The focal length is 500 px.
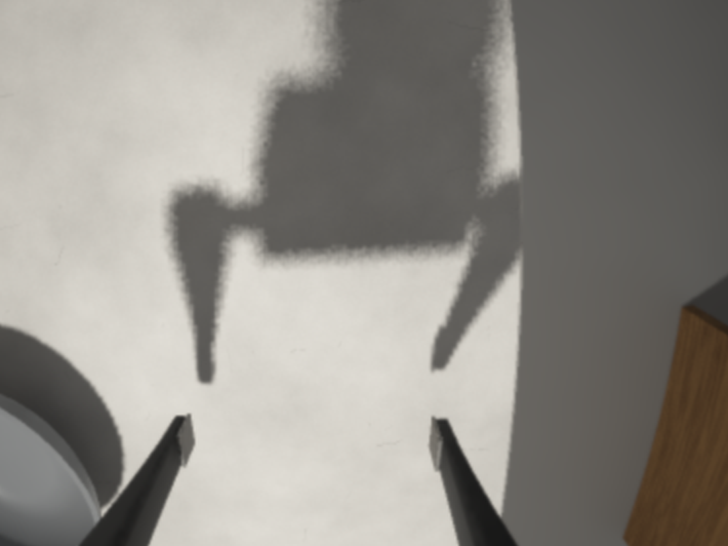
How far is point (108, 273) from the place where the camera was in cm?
16.9

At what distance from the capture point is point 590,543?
4.740 feet

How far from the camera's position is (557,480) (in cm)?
131.3

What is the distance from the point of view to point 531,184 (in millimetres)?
1032

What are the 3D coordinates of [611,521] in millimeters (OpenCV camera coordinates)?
(854, 839, 1424)

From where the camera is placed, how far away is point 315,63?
0.16m

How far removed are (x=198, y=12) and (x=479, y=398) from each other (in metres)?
0.18

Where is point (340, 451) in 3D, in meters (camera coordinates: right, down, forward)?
(-0.009, 0.076, 0.203)

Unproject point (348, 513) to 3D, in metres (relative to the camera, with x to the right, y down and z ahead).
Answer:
(-0.006, 0.112, 0.215)

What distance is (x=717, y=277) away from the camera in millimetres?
1176

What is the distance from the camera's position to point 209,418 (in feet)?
0.63

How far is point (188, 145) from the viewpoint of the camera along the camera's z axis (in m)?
0.16

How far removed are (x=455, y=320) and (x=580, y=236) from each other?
101.2 cm

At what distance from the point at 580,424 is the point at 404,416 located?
4.120ft

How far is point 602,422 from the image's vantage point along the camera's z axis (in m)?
1.27
